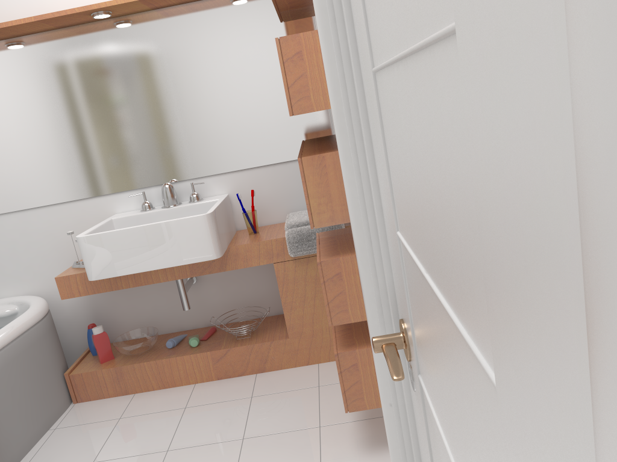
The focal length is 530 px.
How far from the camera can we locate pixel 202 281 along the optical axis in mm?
3089

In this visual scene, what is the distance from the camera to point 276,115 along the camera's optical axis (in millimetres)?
2859

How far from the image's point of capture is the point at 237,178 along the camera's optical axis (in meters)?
2.95

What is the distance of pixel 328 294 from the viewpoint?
1867mm

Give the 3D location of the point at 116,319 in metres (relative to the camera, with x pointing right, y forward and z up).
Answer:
(-1.13, 3.15, -0.52)

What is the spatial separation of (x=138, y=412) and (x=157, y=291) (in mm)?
712

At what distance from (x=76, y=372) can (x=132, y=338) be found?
337 millimetres

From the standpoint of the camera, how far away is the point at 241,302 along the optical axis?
3118 mm

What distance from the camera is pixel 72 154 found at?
2.92 meters

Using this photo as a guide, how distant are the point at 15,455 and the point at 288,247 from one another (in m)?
1.55

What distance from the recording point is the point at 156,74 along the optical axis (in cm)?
282

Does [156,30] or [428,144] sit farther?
[156,30]

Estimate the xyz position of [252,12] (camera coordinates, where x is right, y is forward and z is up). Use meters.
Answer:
(-0.29, 2.74, 1.12)

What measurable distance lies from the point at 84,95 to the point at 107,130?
0.21 m

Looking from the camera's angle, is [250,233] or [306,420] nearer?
[306,420]

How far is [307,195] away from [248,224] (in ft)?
3.56

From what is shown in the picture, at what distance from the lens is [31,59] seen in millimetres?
2800

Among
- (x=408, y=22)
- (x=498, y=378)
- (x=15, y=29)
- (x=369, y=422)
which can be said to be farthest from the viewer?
(x=15, y=29)

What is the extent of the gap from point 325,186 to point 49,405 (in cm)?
194

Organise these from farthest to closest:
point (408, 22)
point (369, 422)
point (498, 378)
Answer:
point (369, 422) > point (408, 22) > point (498, 378)

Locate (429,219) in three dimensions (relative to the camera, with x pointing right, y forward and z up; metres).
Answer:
(0.10, 0.46, 0.01)

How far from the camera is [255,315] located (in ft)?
9.85

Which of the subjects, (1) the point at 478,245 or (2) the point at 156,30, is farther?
(2) the point at 156,30
